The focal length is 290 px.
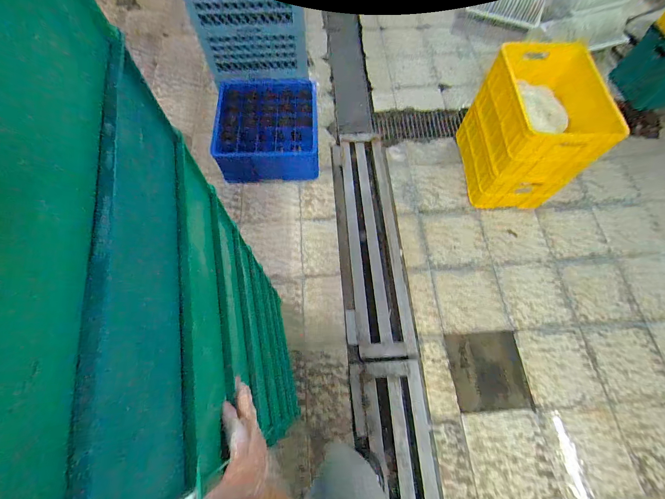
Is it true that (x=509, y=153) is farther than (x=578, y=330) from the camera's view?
No

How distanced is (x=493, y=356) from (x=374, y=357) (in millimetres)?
521

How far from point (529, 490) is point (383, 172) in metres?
1.51

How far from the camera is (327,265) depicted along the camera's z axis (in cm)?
137.6

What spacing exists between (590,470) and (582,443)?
95mm

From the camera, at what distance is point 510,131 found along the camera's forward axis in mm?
1178

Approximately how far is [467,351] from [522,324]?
0.30 meters

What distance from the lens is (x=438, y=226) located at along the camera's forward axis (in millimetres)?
1495

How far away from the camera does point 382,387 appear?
3.875 feet

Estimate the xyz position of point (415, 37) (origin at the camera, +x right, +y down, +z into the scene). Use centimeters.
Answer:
(59.3, -151.7, 209.8)

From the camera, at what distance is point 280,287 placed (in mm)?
1333

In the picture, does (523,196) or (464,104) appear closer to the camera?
(523,196)

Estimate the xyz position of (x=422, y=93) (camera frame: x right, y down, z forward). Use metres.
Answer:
(0.567, -0.987, 1.850)

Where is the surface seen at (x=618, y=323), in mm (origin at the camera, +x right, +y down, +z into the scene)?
(1348, 348, 1381)

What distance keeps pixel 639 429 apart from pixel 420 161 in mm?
1552

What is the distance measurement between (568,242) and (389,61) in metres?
1.58

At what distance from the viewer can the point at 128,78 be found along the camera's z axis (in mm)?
316

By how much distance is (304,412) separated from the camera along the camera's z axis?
113.7cm

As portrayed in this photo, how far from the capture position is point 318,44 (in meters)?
2.07

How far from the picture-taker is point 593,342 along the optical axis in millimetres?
1341

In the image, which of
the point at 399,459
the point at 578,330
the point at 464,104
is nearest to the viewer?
the point at 399,459

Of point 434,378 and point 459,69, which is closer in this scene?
point 434,378

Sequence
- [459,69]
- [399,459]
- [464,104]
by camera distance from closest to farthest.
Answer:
[399,459]
[464,104]
[459,69]
